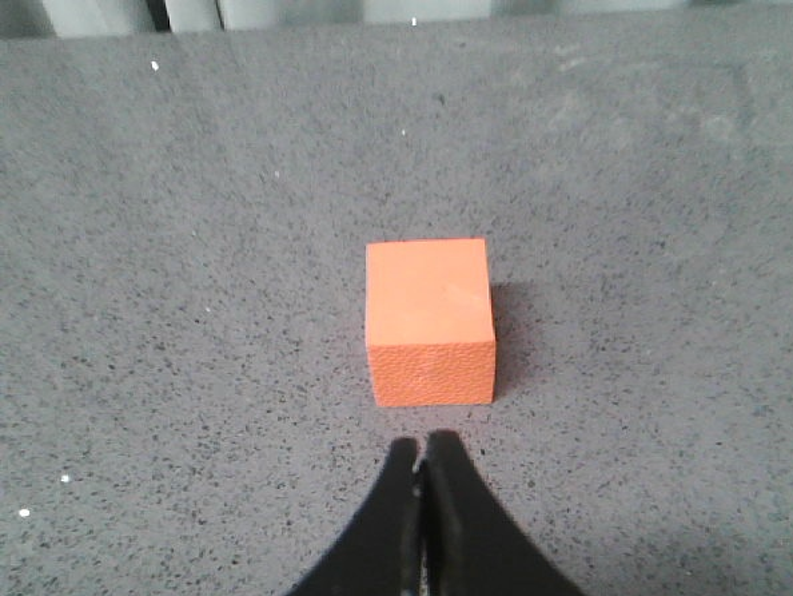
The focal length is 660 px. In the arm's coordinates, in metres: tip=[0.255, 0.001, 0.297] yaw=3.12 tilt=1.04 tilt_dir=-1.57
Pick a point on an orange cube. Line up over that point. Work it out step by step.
Orange cube: at (427, 322)
Spot straight below the gripper: below the picture
Gap right in the picture ≈ -0.008 m
Gap up in the picture ≈ 0.133 m
Picture right, in the arm's axes = (cos(yaw), sin(yaw)) = (cos(3.12), sin(3.12)) = (-1.000, 0.022)
Picture up, in the arm's axes = (-sin(yaw), cos(yaw)) = (-0.022, -1.000)
Move = gap right × picture right + gap up × picture up = -0.008 × (-1.000, 0.022) + 0.133 × (-0.022, -1.000) = (0.005, -0.133) m
New position = tip + move = (0.255, 0.001) + (0.005, -0.133) = (0.260, -0.132) m
Length of the move = √(0.005² + (-0.133)²) = 0.133 m
Already lined up (within 0.02 m)? 0.133 ≥ 0.02, so no
